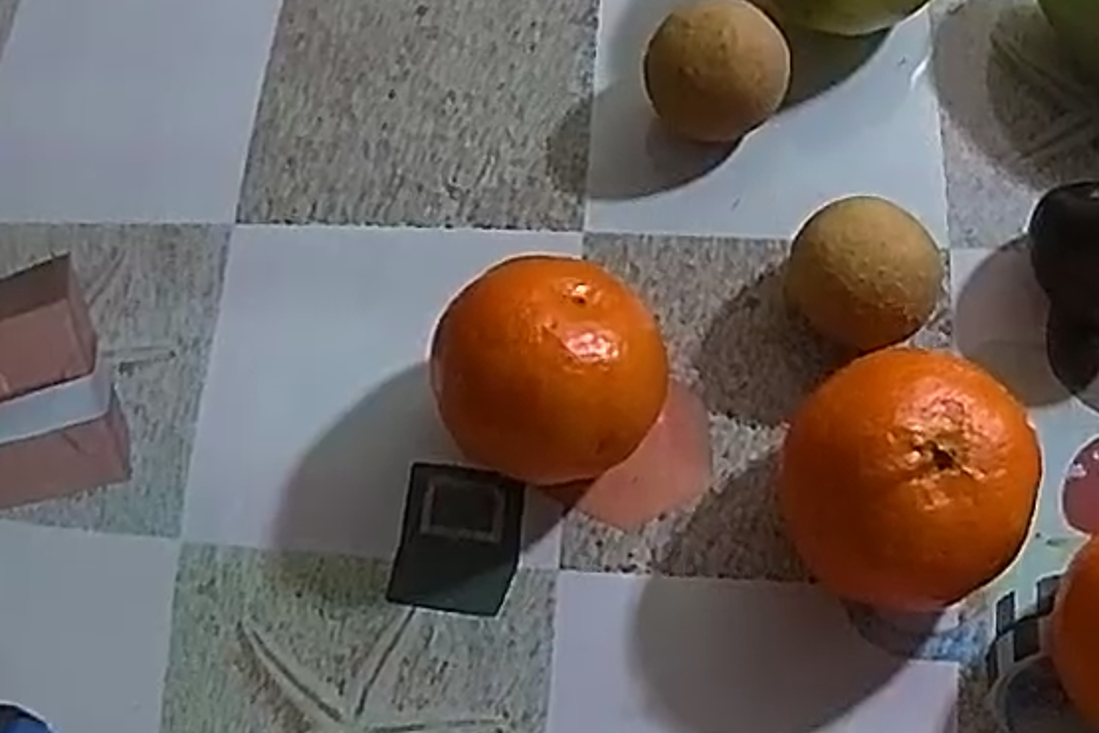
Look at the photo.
[INFO] width of the orange @ <905, 462>: 3.9 centimeters
